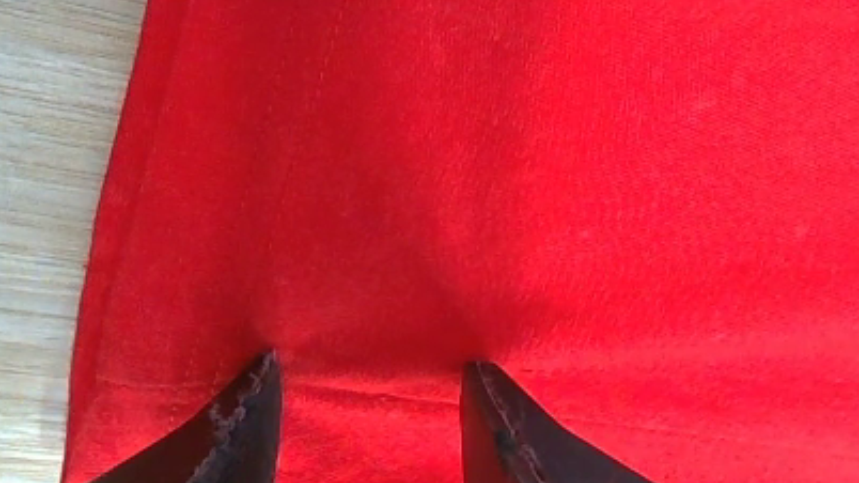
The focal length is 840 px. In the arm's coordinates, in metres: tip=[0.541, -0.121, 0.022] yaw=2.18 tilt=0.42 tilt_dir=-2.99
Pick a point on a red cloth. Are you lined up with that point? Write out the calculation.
Red cloth: pixel (522, 75)
Going straight down, the gripper lands at: (369, 361)
Gap right in the picture ≈ 0.025 m
Gap up in the picture ≈ 0.051 m
Picture right, in the arm's axes = (cos(yaw), sin(yaw)) = (cos(2.18), sin(2.18)) = (-0.572, 0.820)
Picture up, in the arm's axes = (-sin(yaw), cos(yaw)) = (-0.820, -0.572)
Move = gap right × picture right + gap up × picture up = 0.025 × (-0.572, 0.820) + 0.051 × (-0.820, -0.572) = (-0.056, -0.009) m
Target = tip + move = (0.541, -0.121) + (-0.056, -0.009) = (0.485, -0.130) m
Length of the move = √((-0.056)² + (-0.009)²) = 0.057 m
Lined up (within 0.02 m)? 0.057 ≥ 0.02, so no
